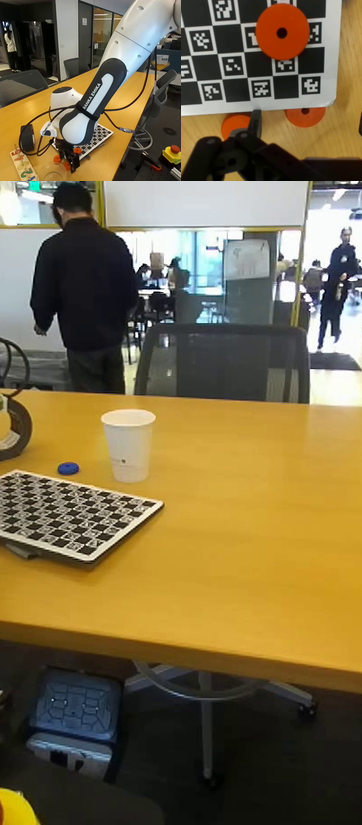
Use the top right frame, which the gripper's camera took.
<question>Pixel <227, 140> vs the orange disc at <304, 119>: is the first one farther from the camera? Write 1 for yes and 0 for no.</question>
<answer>0</answer>
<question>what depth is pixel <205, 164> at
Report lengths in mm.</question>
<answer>about 89mm</answer>
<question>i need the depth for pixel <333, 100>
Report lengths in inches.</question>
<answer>about 6.0in</answer>
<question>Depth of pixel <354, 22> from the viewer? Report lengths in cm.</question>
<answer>about 15.1cm</answer>
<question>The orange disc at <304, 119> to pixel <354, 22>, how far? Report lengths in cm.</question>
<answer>about 9.3cm</answer>
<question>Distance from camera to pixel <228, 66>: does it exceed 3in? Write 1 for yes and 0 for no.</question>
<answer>1</answer>
